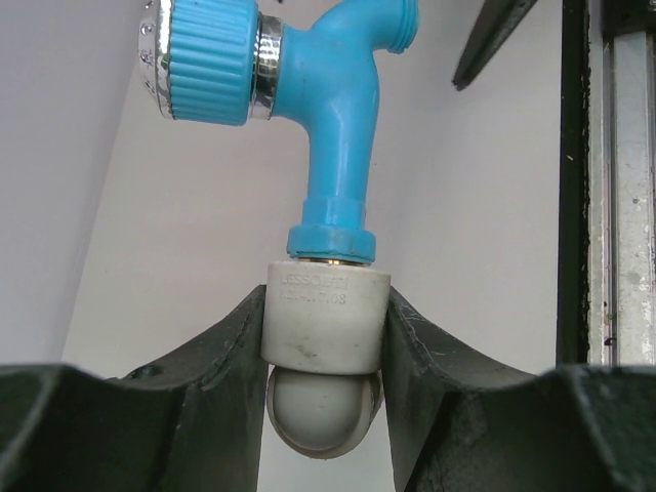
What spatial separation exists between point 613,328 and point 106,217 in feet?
2.324

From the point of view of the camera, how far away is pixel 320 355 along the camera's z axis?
0.107 m

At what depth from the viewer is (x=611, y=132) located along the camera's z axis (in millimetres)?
330

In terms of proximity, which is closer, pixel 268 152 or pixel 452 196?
pixel 452 196

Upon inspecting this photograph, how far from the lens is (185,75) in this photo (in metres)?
0.107

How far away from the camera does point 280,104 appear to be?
0.393 feet

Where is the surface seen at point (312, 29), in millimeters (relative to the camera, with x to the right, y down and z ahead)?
(-6, -67, 121)

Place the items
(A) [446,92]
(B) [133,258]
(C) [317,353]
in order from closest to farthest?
1. (C) [317,353]
2. (A) [446,92]
3. (B) [133,258]

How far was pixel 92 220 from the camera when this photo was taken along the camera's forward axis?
692 mm

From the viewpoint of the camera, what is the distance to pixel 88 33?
0.683 m

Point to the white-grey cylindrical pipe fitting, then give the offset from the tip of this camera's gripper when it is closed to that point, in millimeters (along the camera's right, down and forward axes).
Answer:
(326, 313), offset (1, -1, -42)

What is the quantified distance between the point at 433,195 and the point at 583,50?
0.184 metres

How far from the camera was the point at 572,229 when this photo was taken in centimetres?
33.3

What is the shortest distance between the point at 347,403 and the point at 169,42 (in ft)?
0.354

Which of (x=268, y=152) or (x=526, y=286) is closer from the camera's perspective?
(x=526, y=286)

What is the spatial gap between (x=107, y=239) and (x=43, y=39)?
328 millimetres

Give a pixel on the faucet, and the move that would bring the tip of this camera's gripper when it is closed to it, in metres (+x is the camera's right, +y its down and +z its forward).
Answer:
[333, 133], offset (0.003, -0.052, -0.030)

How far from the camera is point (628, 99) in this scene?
1.079 ft

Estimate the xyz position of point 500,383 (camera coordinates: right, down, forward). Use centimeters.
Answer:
(2.6, 2.1, 6.1)
